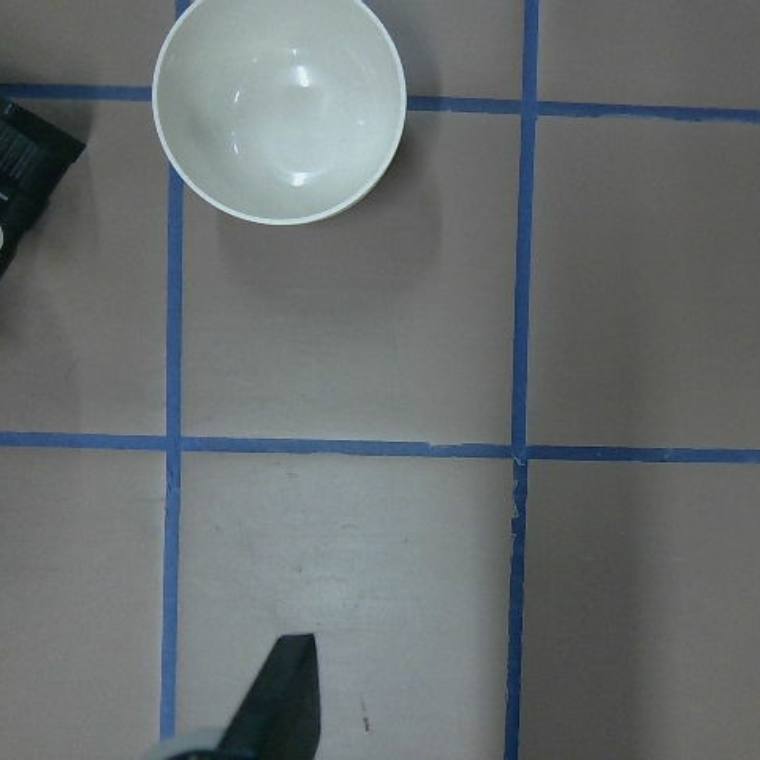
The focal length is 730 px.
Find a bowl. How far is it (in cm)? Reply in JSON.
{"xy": [281, 94], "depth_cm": 49.7}
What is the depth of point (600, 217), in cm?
51.4
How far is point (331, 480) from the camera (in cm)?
51.4
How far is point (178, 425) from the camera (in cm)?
51.1
